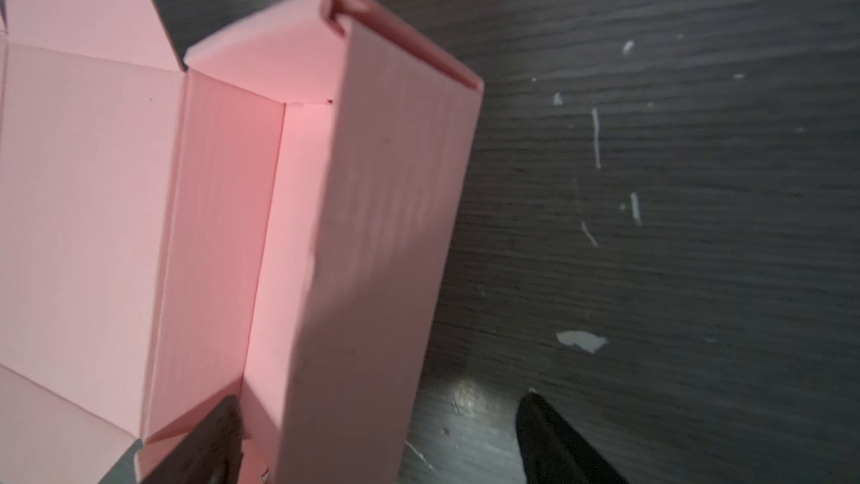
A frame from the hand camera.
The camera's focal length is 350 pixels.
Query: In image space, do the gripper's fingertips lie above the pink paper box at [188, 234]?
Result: no
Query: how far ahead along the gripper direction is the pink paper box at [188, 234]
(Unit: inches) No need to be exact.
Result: 2 in
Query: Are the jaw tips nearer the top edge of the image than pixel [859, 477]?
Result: yes
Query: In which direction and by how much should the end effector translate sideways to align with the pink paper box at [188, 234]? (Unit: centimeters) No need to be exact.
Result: left: 7 cm
